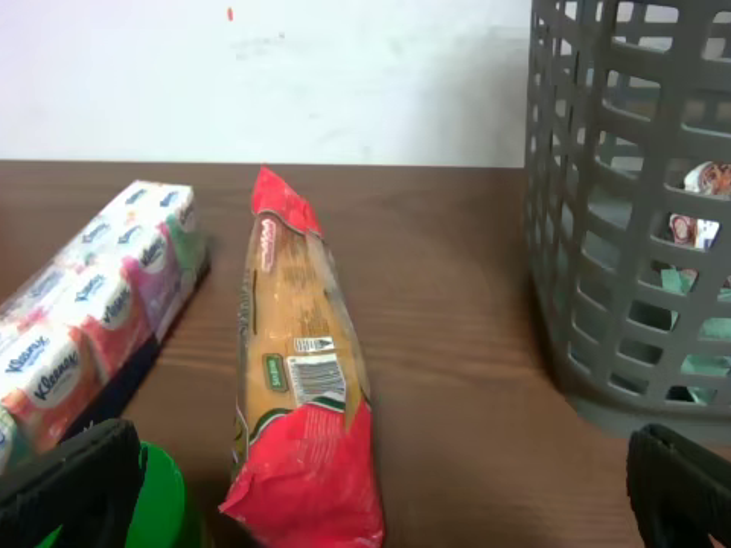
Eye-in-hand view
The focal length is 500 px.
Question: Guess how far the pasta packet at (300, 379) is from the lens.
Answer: 25.3 cm.

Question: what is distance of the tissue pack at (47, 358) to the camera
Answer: It's roughly 24.6 cm from the lens.

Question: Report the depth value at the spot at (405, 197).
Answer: It's about 53.0 cm away.

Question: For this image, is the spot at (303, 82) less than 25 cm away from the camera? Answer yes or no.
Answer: No

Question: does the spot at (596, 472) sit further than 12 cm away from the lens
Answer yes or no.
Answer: Yes

